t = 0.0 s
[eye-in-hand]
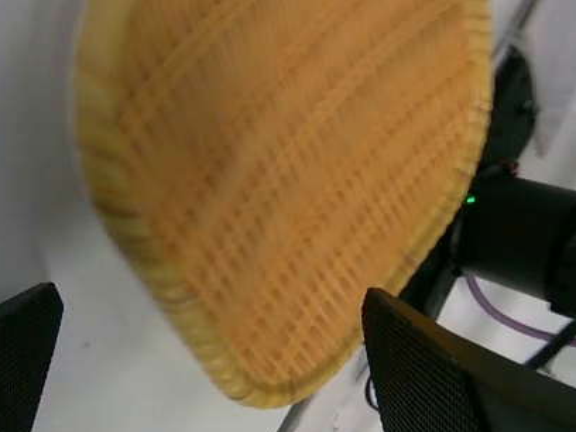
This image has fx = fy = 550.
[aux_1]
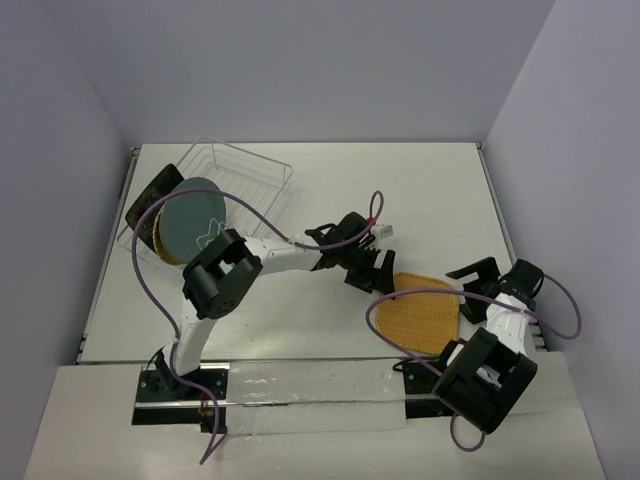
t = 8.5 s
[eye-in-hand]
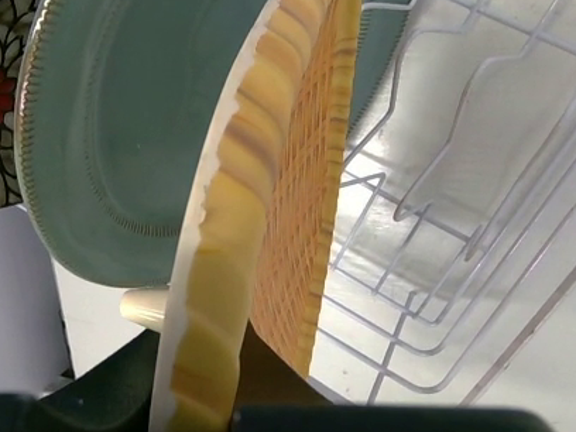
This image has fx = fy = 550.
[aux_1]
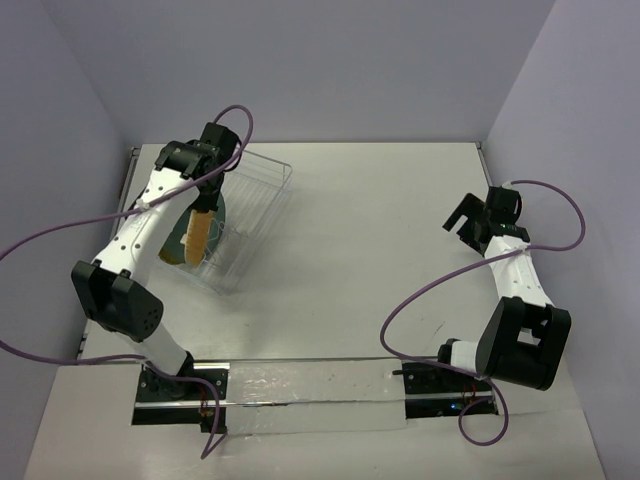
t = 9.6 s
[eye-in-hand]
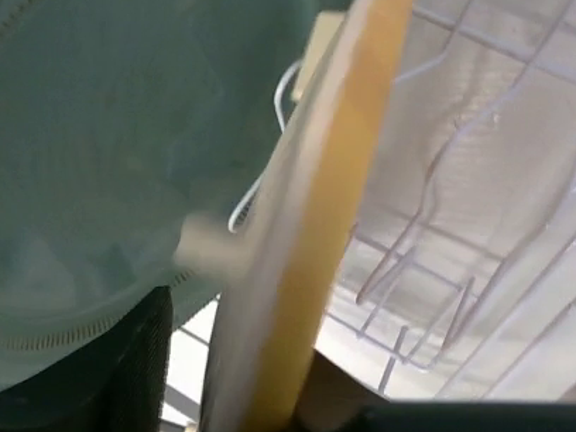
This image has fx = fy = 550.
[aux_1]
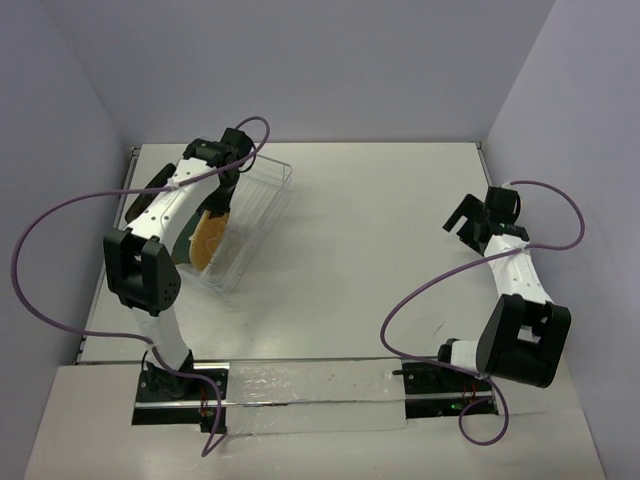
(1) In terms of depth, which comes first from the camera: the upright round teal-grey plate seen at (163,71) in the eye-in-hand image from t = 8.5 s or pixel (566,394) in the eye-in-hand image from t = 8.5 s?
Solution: the upright round teal-grey plate seen at (163,71) in the eye-in-hand image from t = 8.5 s
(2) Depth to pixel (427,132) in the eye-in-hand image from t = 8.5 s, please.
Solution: approx. 335 mm
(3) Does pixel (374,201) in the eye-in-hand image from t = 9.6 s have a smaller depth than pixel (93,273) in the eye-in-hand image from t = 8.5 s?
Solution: no
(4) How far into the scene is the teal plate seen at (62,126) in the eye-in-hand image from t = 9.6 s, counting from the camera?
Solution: approx. 152 mm
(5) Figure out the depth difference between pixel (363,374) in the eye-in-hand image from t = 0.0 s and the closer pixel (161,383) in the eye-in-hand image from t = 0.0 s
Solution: approx. 122 mm
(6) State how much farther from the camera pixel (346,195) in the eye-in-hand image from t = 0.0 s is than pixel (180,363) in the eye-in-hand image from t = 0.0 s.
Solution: approx. 36 mm
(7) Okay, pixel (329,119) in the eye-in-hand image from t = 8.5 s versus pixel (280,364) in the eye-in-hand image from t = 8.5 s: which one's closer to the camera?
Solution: pixel (280,364) in the eye-in-hand image from t = 8.5 s
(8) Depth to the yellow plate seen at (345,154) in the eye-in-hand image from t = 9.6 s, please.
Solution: approx. 77 mm
